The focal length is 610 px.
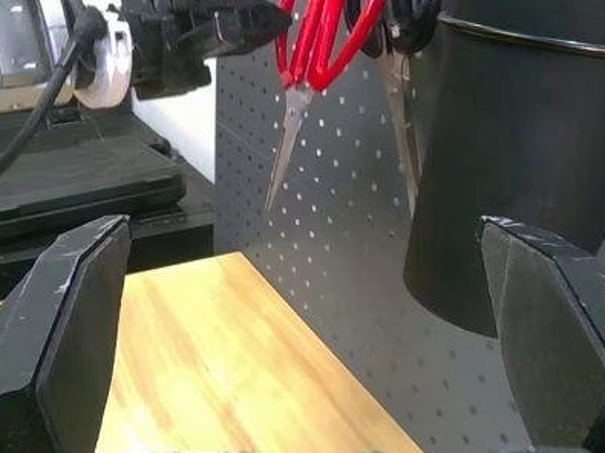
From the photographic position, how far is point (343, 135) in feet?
1.451

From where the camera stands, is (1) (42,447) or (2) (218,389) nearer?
(1) (42,447)

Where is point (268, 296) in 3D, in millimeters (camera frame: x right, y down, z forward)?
(-33, 66, 578)

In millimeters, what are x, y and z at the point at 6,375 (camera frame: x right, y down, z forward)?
(-38, 19, 76)

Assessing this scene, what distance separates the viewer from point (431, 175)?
215 millimetres

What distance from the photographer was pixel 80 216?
0.883 m

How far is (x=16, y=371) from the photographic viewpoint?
0.076 metres

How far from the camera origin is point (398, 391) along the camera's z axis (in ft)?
1.422

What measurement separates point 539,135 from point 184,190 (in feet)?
2.776

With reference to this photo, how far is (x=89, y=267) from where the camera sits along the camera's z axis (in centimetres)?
10.0

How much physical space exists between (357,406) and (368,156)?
0.183 m

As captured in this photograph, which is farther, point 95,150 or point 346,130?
point 95,150

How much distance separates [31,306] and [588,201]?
16.8 centimetres

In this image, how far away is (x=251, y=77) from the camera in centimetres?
55.5

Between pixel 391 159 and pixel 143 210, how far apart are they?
2.062 feet

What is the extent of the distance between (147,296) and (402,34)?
1.157 feet

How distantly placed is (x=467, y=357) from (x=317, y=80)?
0.608 feet

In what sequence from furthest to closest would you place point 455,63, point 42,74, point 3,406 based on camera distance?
point 42,74 > point 455,63 > point 3,406

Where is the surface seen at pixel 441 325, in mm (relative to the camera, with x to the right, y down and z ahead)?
(85, 60, 383)

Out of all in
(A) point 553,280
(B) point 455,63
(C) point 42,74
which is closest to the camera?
(A) point 553,280

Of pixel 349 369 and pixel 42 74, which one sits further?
pixel 349 369

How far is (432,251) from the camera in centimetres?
21.9

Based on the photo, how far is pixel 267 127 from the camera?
1.790 ft
